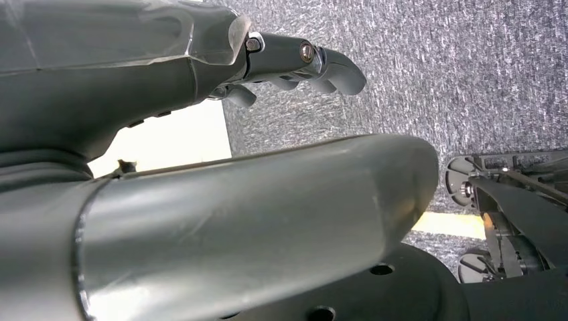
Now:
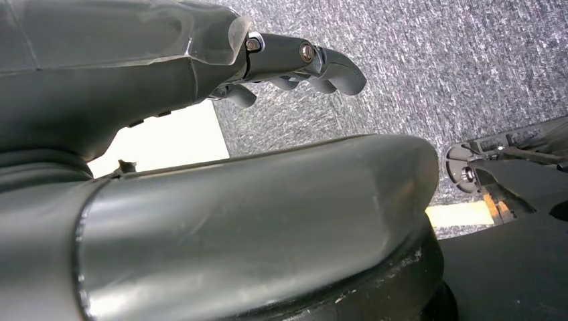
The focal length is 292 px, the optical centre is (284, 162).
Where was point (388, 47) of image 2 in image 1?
[410, 43]
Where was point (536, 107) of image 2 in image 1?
[549, 133]
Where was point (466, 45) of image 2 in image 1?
[492, 55]
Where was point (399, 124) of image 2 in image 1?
[406, 124]
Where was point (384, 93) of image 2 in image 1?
[396, 91]
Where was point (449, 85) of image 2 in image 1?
[465, 95]
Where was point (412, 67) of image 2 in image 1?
[430, 69]
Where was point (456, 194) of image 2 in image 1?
[449, 204]
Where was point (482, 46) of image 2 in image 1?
[509, 60]
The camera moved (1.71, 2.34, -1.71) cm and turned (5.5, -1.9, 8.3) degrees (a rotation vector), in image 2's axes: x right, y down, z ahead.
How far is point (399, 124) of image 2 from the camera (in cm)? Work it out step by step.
Same point in image 1: (406, 124)
Lens distortion: small
Corrected for the turn = (406, 124) rotated by (-5.5, 1.9, -8.3) degrees = (411, 134)
Shift in x = 411 − 399 = 12 px
Pixels from centre = 411 − 284 = 127 px
Depth = (focal length × move right − pixels from centre × move ahead) / shift = (292 × 1.71 − 127 × (-1.71)) / 12 = (499.32 − (-217.17)) / 12 = 716.49 / 12 = 59.7 cm
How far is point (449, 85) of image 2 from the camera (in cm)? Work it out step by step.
Same point in image 1: (465, 95)
Lens distortion: small
Corrected for the turn = (465, 95) rotated by (-5.5, 1.9, -8.3) degrees = (465, 97)
Shift in x = 465 − 449 = 16 px
Pixels from centre = 465 − 284 = 181 px
Depth = (focal length × move right − pixels from centre × move ahead) / shift = (292 × 1.71 − 181 × (-1.71)) / 16 = (499.32 − (-309.51)) / 16 = 808.83 / 16 = 50.6 cm
